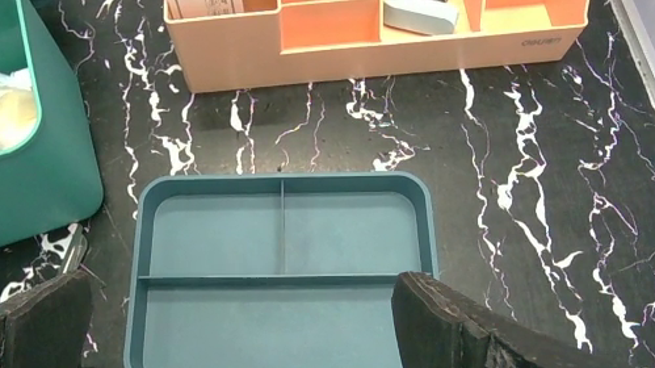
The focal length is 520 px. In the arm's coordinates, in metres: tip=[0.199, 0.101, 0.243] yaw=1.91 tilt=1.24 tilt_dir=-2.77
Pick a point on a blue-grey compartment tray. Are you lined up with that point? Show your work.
Blue-grey compartment tray: at (263, 280)
Going straight down, the gripper lands at: (284, 361)
Error right in the image: about -0.013 m
Error up in the image: about 0.057 m
Image right, in the arm's axes = (cos(yaw), sin(yaw)) = (cos(1.91), sin(1.91)) = (-0.333, 0.943)
Image up, in the arm's axes = (-sin(yaw), cos(yaw)) = (-0.943, -0.333)
Move = error right * image right + error up * image up = -0.013 * (-0.333, 0.943) + 0.057 * (-0.943, -0.333) = (-0.049, -0.031) m
Target = tip + move = (0.199, 0.101) + (-0.049, -0.031) = (0.150, 0.070) m
Length of the move = sqrt((-0.049)^2 + (-0.031)^2) = 0.058 m
Lined up (within 0.02 m)? 0.058 >= 0.02, so no
